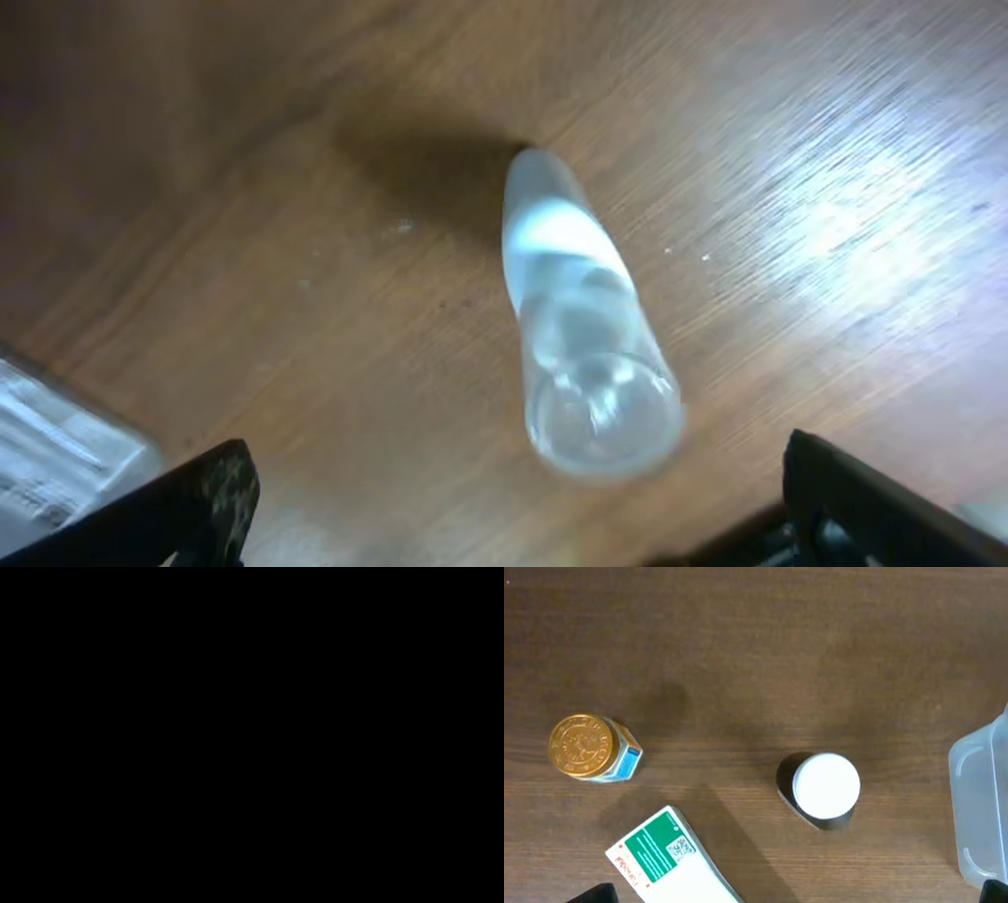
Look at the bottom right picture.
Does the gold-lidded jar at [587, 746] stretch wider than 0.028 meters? Yes.
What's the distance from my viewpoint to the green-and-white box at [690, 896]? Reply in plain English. 0.236 meters from the camera.
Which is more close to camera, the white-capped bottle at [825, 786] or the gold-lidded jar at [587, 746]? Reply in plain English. The white-capped bottle is nearer.
